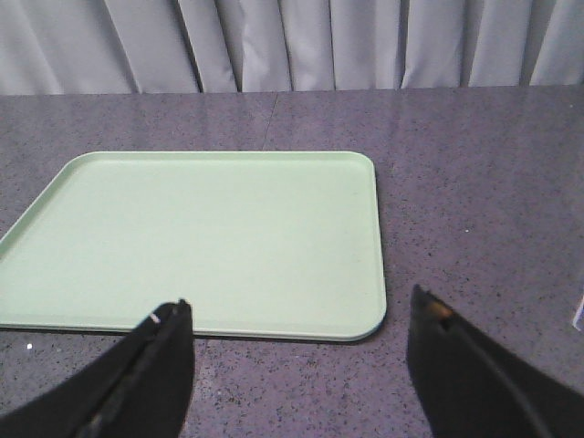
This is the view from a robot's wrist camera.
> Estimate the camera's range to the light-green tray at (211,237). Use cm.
44.6
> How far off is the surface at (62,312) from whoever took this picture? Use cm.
38.5
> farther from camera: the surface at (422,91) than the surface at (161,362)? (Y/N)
Y.
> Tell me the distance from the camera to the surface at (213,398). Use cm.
32.2
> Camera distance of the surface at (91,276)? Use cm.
41.4
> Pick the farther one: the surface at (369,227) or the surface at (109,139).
surface at (109,139)
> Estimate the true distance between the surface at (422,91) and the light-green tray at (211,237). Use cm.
42.0
